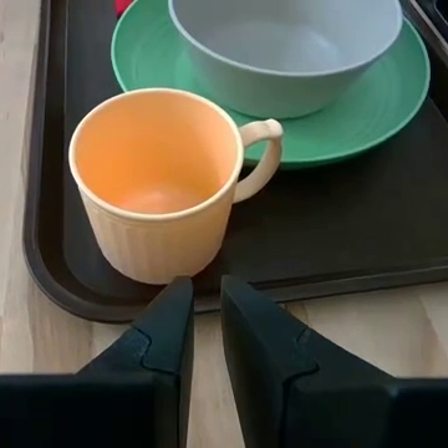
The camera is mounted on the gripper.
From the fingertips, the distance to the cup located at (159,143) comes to 0.149 metres.
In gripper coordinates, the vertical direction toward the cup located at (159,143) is up.
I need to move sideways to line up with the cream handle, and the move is 0.035 metres right.
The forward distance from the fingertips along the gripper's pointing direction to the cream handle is 0.127 metres.
